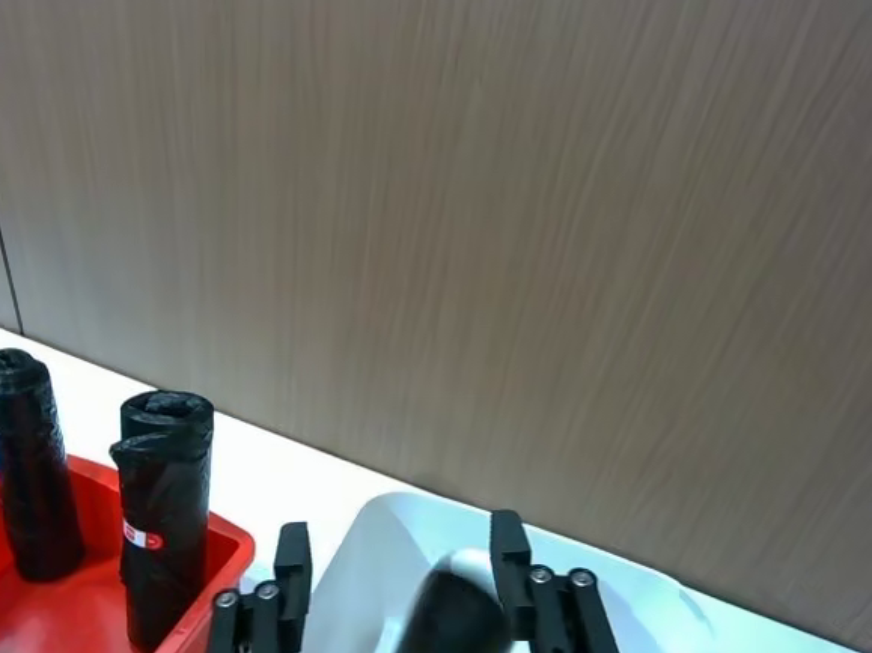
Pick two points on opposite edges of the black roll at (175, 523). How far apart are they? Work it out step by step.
Physical size: about 4.3 cm
Edge pixels: (126, 520), (207, 525)
Size in pixels = sqrt((207 - 126)^2 + (525 - 520)^2) = 81 px
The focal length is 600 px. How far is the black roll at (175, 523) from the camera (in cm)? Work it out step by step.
Distance from the camera = focal length * physical size / size in pixels = 600 * 4.3 / 81 = 31.9 cm
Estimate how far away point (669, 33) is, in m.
0.30
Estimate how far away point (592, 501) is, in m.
0.46
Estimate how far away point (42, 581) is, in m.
0.39
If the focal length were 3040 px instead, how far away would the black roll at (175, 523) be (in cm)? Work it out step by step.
Distance from the camera = focal length * physical size / size in pixels = 3040 * 4.3 / 81 = 161.4 cm
